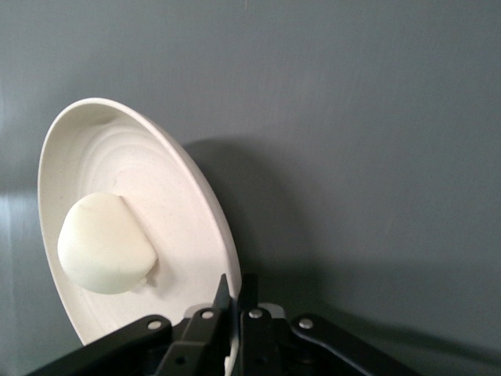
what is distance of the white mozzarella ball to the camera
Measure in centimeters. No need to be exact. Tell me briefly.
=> Somewhere near 18 centimetres.
